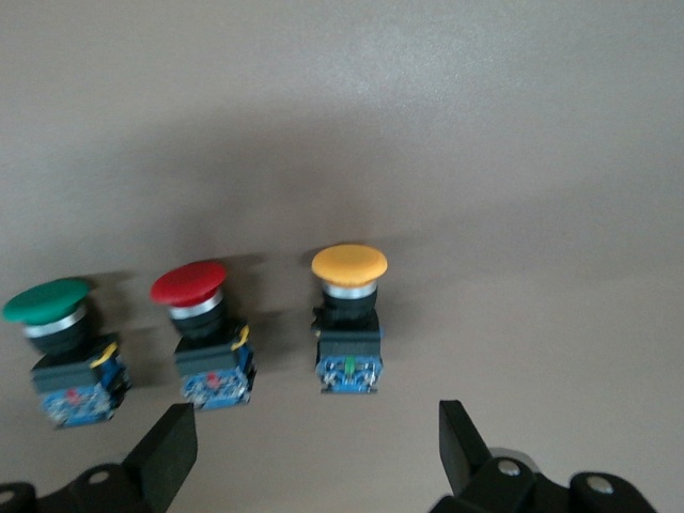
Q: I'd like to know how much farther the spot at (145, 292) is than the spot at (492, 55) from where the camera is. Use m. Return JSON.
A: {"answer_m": 0.04}
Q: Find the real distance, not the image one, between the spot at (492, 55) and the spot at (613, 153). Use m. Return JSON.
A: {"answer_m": 0.09}
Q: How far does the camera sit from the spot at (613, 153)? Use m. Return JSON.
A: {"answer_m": 0.22}
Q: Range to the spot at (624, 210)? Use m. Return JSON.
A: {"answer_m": 0.23}
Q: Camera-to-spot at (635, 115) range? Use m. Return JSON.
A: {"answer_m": 0.21}
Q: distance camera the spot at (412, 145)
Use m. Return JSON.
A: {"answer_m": 0.21}
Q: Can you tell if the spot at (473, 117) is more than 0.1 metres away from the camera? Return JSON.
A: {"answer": true}
